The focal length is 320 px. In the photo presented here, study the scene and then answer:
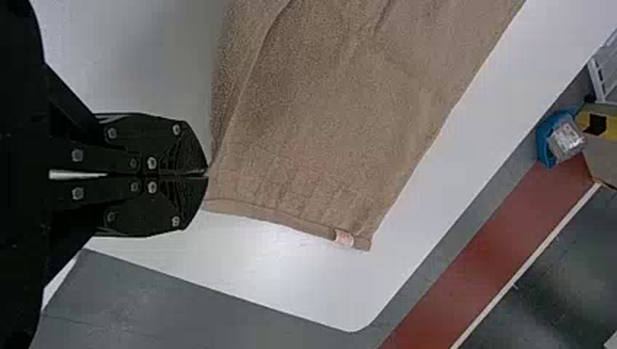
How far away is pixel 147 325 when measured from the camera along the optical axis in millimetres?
1308

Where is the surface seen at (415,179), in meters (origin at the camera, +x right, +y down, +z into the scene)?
(0.136, 0.009, 0.422)

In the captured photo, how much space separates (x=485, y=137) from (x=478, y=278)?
2.197 m

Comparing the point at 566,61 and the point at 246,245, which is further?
the point at 566,61

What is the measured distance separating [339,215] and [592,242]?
3.624 meters

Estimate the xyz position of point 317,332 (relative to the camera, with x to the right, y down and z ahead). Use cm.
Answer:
(2.7, 88.9, 175.6)

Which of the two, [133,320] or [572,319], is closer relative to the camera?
[133,320]

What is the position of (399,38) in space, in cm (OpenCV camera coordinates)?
(8.9, -13.9, 32.4)

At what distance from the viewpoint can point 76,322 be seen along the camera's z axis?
1.187m

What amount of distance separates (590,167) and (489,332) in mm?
1591

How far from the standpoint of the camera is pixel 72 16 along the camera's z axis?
23.2cm

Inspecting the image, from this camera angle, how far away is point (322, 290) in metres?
0.430

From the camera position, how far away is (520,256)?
239.9cm

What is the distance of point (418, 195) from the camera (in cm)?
43.5

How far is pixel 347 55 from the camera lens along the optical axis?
0.310 metres

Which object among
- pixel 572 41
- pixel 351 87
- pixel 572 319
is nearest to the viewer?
pixel 351 87

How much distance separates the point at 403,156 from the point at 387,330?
1.993 m

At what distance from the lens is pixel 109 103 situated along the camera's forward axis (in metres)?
0.262

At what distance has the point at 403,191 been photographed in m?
0.421

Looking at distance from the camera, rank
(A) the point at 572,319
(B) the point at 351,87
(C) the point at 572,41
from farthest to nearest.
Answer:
1. (A) the point at 572,319
2. (C) the point at 572,41
3. (B) the point at 351,87

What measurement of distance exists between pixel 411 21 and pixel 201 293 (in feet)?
4.444

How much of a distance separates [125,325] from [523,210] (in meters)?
2.384

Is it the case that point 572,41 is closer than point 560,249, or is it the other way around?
point 572,41
